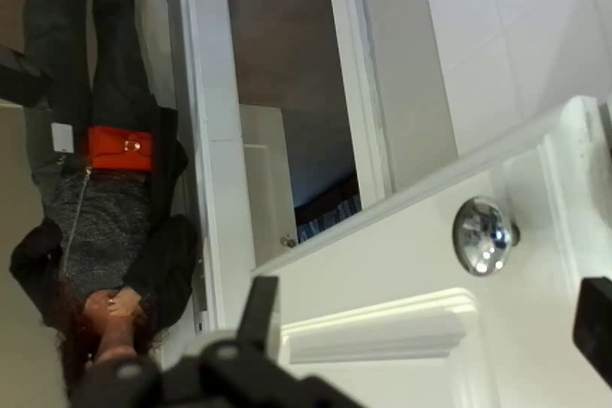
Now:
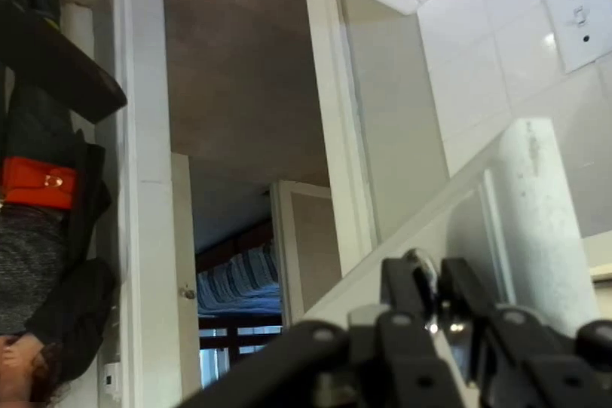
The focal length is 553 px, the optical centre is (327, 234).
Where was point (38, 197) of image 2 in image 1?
[120, 161]
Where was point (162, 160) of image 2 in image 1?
[231, 118]
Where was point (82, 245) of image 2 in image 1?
[165, 203]
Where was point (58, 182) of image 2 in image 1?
[136, 146]
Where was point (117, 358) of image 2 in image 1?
[205, 307]
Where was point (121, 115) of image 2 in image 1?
[191, 77]
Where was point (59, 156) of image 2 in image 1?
[136, 122]
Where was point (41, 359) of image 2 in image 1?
[140, 309]
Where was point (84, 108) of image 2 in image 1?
[11, 93]
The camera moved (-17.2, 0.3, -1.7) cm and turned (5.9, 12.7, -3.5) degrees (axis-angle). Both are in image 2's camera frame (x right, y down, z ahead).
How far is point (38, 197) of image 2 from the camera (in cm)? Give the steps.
In image 1: (120, 161)
Lens distortion: small
Corrected for the turn = (120, 161) rotated by (-5.9, -12.7, 3.5) degrees = (-28, 196)
Disparity in x = -28 - 38 = -66 px
Pixels from centre = -28 - 327 = -355 px
Depth = (focal length * move right - pixels from centre * move ahead) / disparity = (553 * (-17.2) - (-355) * (-1.7)) / (-66) = (-9511.6 - 603.5) / (-66) = -10115.1 / (-66) = 153.3 cm
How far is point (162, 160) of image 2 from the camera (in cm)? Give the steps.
In image 1: (231, 118)
Lens distortion: small
Corrected for the turn = (231, 118) rotated by (-5.9, -12.7, 3.5) degrees = (106, 161)
Disparity in x = 106 - 162 = -56 px
Pixels from centre = 106 - 327 = -221 px
Depth = (focal length * move right - pixels from centre * move ahead) / disparity = (553 * (-17.2) - (-221) * (-1.7)) / (-56) = (-9511.6 - 375.7) / (-56) = -9887.3 / (-56) = 176.6 cm
